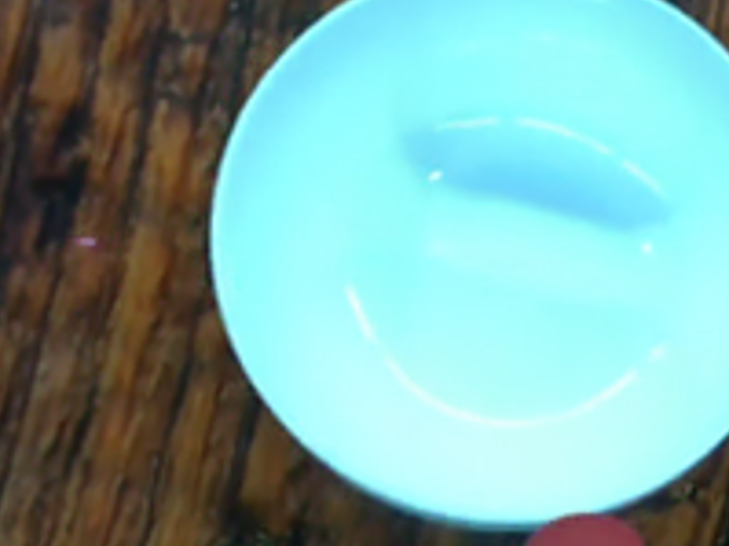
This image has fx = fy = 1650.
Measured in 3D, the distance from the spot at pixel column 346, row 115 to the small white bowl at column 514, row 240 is 0.064 m.
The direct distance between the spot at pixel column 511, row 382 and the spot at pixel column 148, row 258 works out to 0.116 m.
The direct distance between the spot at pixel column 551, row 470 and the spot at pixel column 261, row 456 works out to 0.093 m.
